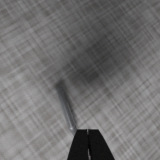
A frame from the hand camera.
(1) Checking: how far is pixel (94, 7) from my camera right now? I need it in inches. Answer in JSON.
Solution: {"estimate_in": 8}
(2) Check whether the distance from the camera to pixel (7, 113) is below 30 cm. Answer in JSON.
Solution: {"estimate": true}
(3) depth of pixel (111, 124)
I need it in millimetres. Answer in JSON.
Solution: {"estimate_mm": 194}
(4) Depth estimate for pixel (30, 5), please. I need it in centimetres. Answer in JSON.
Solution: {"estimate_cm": 19}
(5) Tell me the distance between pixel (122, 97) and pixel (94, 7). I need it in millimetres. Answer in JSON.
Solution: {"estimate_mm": 106}
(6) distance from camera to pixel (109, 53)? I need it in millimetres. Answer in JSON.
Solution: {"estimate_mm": 205}
